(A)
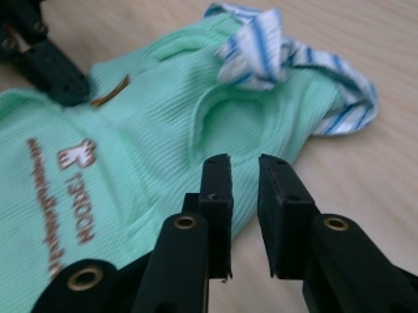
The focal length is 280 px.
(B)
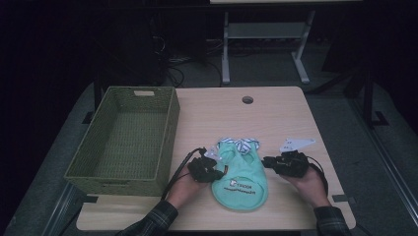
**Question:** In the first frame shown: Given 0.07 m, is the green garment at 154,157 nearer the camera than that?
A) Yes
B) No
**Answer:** B

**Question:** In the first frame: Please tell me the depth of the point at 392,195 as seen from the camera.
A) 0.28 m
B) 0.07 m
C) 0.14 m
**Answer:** C

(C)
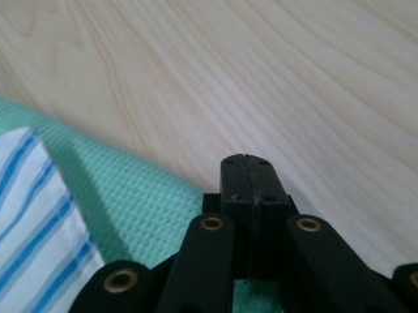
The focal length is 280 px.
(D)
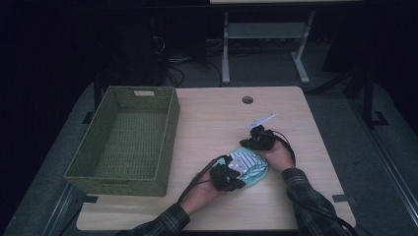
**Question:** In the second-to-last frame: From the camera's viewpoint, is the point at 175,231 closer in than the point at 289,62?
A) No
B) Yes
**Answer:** B

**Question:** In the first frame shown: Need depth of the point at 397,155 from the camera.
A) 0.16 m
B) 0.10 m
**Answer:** A

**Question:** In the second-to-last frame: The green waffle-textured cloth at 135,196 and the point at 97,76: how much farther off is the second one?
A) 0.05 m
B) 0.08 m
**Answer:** A

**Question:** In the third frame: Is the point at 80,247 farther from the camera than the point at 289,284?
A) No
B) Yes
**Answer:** B

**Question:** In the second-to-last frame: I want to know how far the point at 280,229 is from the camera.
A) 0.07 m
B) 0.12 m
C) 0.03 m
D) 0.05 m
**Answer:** A

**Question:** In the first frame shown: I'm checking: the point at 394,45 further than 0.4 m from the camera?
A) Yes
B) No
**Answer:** B

